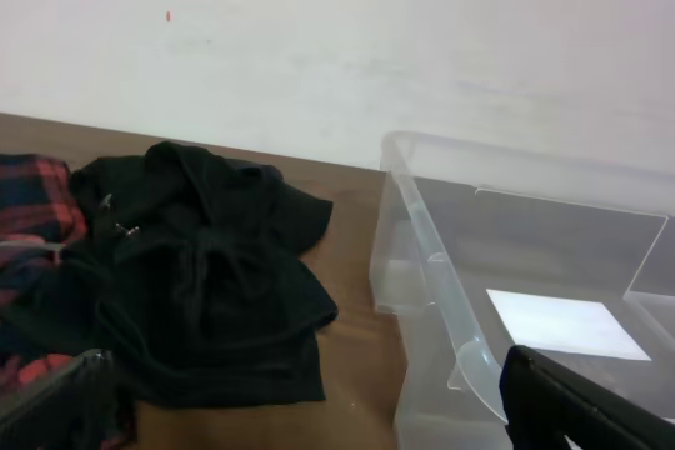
**Question:** Relative to the gripper, is the black garment at (185,289) on the right?
A. Yes
B. No
**Answer:** B. No

**Question:** So if the arm pushes the gripper 30 centimetres forward, do the fingertips end up past the black garment at (185,289) or not?
A. Yes
B. No
**Answer:** A. Yes

